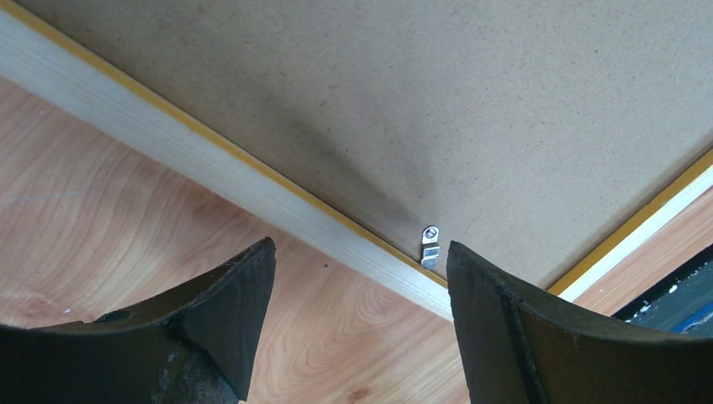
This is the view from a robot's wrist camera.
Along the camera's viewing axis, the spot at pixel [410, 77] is 132 mm out.
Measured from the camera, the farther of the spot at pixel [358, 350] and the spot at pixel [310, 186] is the spot at pixel [358, 350].
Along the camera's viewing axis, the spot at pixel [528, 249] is 200 mm out.
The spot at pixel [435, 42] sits 129 mm from the camera.
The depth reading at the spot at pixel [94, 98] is 107 mm.
